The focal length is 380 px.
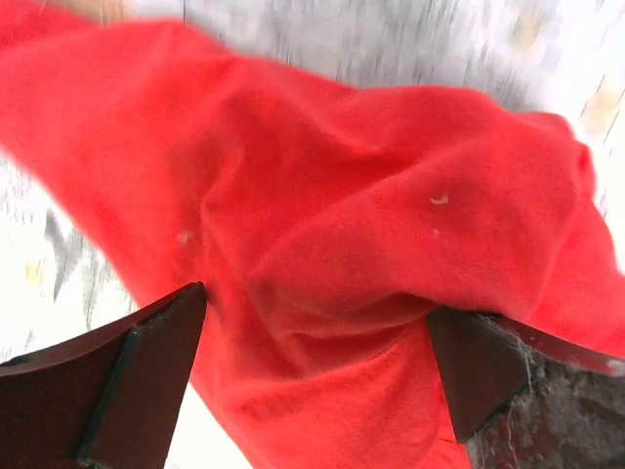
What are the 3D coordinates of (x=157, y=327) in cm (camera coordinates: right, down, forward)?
(-4.3, 2.4, 10.4)

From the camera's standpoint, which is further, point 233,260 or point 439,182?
point 233,260

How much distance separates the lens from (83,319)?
0.651 feet

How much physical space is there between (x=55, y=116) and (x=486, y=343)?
183 millimetres

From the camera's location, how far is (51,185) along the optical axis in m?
0.170

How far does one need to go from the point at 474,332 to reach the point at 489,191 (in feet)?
0.137

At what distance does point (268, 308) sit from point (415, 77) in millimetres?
106

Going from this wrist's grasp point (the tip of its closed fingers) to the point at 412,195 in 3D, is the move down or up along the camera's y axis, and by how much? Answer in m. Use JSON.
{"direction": "up", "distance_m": 0.032}

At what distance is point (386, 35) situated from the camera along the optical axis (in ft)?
0.490

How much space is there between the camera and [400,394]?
142 millimetres

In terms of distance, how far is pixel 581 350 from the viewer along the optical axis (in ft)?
0.263

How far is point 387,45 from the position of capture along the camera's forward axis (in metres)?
0.150

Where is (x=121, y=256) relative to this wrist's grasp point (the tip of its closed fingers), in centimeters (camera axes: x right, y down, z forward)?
(-8.7, -1.1, 2.3)

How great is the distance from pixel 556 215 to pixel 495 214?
0.021 m

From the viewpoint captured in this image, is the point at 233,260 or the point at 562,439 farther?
the point at 233,260

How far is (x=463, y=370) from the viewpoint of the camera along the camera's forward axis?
0.359 feet

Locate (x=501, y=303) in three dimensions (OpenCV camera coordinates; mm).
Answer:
(54, 19, 111)

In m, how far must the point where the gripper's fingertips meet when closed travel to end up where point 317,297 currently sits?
0.026

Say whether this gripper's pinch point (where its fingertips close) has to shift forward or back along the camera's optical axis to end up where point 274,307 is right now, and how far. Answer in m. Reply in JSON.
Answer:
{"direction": "back", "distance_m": 0.018}

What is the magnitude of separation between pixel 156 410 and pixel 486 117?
13.3 cm

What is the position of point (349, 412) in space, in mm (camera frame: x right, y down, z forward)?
(13, 66, 145)

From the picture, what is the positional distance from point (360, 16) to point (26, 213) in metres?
0.182

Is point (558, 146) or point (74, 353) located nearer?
point (74, 353)

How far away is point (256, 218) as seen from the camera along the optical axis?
0.457 feet

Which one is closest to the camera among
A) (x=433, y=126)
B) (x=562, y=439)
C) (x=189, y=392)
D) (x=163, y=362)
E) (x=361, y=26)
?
(x=562, y=439)

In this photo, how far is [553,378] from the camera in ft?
0.222

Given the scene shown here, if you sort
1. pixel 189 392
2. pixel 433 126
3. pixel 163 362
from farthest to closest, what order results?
pixel 189 392 > pixel 433 126 > pixel 163 362
